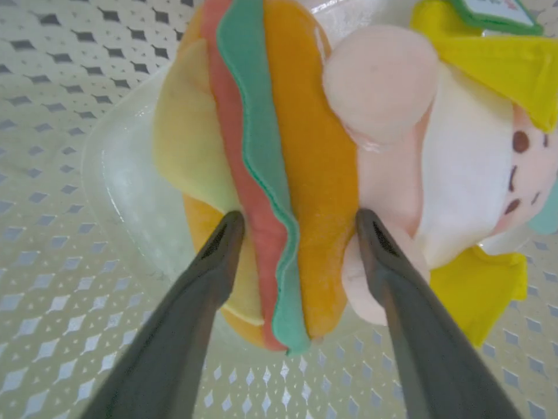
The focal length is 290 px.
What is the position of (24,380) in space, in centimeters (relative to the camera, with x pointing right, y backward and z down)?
(-10.3, -11.9, 6.9)

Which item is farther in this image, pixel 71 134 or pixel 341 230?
pixel 71 134

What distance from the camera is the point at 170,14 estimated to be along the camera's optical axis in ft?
0.382

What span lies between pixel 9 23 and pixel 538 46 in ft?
0.526

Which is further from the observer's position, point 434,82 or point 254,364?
point 254,364

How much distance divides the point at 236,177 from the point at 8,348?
11.9cm

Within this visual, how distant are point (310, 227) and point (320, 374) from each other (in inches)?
4.95

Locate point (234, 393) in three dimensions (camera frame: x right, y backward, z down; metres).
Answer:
(-0.027, -0.174, 0.110)

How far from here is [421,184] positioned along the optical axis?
0.094 meters

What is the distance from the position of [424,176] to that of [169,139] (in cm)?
8.5

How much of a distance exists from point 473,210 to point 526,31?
0.069m

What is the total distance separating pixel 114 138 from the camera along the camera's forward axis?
0.534 feet

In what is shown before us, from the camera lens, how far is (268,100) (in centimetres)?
8.1

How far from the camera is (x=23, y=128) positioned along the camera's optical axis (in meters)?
0.128

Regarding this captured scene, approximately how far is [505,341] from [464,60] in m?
0.131

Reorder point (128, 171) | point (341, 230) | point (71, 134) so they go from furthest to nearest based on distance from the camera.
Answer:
point (128, 171) > point (71, 134) > point (341, 230)

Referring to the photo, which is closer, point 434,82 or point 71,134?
point 434,82

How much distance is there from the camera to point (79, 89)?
133 mm

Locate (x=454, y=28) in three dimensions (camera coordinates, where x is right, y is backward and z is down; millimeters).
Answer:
(61, -92, -64)

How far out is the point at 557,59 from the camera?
0.071m

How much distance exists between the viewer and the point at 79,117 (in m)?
0.146

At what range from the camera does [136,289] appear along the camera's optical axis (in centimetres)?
18.0

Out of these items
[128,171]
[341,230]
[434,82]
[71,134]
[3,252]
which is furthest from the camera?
[128,171]
